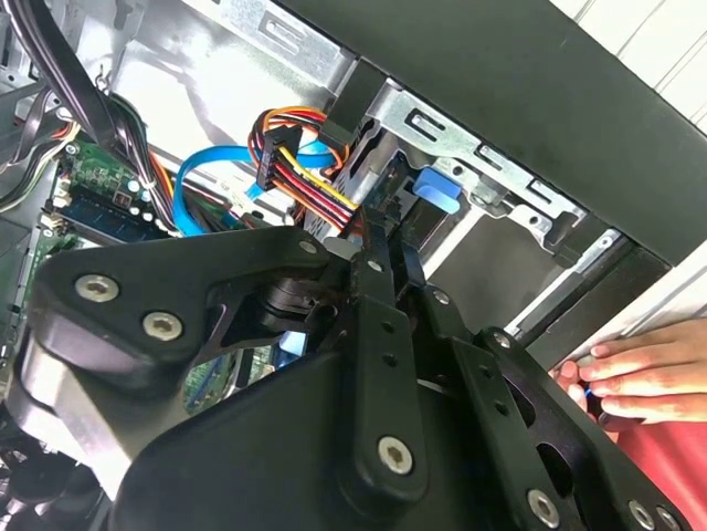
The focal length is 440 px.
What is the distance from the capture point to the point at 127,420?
2.70 inches

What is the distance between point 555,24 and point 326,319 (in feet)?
0.317

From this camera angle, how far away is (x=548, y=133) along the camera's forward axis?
127 millimetres

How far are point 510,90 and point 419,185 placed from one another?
43mm

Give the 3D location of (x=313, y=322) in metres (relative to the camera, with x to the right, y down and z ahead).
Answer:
(-0.010, 0.016, 0.117)

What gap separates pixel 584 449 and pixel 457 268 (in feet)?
0.591

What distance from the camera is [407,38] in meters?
0.113

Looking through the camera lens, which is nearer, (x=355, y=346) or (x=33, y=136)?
(x=355, y=346)

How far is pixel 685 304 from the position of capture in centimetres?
39.6

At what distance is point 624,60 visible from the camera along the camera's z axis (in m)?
0.282

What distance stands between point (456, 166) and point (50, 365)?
0.412 feet

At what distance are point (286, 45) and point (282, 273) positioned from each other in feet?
0.203

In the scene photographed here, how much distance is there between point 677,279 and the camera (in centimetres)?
38.0

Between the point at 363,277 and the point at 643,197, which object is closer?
the point at 363,277

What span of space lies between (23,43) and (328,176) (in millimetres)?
128

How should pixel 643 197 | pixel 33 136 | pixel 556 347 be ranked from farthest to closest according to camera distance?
pixel 33 136, pixel 556 347, pixel 643 197

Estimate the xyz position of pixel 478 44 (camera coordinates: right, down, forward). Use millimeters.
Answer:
(33, -57, 114)

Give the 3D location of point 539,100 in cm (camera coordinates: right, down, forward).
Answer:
(5.3, -4.5, 12.2)

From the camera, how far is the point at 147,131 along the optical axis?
0.966ft

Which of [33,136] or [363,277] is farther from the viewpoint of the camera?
[33,136]

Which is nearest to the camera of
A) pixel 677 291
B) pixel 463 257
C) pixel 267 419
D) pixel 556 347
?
pixel 267 419

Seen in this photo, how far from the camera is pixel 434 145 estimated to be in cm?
13.3

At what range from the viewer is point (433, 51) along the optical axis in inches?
4.51
